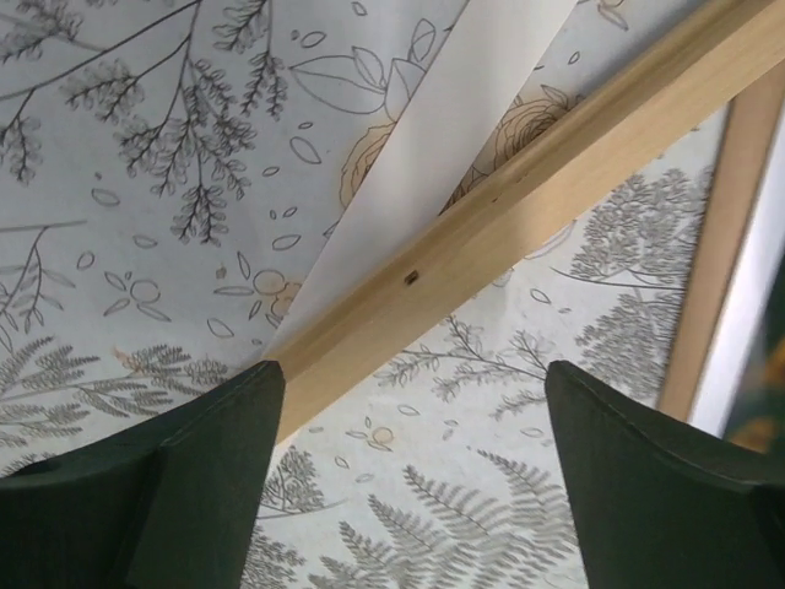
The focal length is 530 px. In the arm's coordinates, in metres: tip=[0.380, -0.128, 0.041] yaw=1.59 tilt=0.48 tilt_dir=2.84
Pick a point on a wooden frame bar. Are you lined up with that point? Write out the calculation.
Wooden frame bar: at (737, 36)
Going straight down, the gripper lands at: (406, 331)
Gap right in the image ≈ 0.091 m
Gap up in the image ≈ 0.086 m
Image right, in the arm's axes = (cos(yaw), sin(yaw)) = (cos(1.59), sin(1.59)) = (-0.019, 1.000)
Image up, in the arm's axes = (-sin(yaw), cos(yaw)) = (-1.000, -0.019)
Move = gap right * image right + gap up * image up = 0.091 * (-0.019, 1.000) + 0.086 * (-1.000, -0.019) = (-0.088, 0.089) m
Target = tip + move = (0.380, -0.128) + (-0.088, 0.089) = (0.292, -0.039) m
Distance to move = sqrt((-0.088)^2 + 0.089^2) = 0.125 m
Lined up (within 0.02 m)? 0.125 >= 0.02, so no
